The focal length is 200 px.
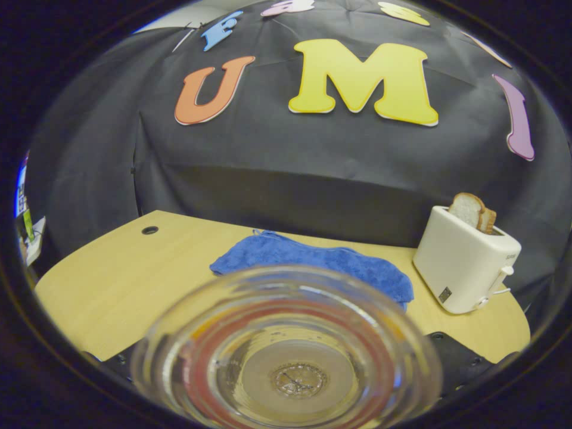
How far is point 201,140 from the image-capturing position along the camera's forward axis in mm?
505

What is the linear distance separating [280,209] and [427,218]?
0.41 m

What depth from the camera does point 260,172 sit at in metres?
0.52

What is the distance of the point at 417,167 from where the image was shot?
39.3 centimetres

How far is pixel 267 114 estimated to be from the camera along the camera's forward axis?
46.6 centimetres

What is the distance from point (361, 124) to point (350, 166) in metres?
0.13

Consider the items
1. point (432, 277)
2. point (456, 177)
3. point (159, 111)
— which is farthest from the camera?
point (159, 111)

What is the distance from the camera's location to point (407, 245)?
0.47 meters

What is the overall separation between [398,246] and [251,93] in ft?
2.09

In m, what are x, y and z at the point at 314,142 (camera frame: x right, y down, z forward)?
(0.070, -0.209, 0.462)

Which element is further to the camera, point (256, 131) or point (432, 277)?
point (256, 131)

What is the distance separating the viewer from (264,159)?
505mm

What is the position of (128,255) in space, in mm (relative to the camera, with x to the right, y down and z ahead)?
(-373, 96, 340)

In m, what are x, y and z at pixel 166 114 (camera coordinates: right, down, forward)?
(-0.404, -0.397, 0.489)

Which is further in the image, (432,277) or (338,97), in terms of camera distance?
(338,97)

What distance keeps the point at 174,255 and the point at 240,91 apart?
20.27 inches

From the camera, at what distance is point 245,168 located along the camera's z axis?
0.52 metres

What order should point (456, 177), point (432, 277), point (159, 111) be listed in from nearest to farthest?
point (432, 277), point (456, 177), point (159, 111)

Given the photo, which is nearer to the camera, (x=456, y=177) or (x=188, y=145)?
(x=456, y=177)

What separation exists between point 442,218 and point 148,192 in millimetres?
845

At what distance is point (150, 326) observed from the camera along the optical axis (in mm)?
169

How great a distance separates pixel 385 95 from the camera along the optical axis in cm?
35.5

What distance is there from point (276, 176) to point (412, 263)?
0.42m
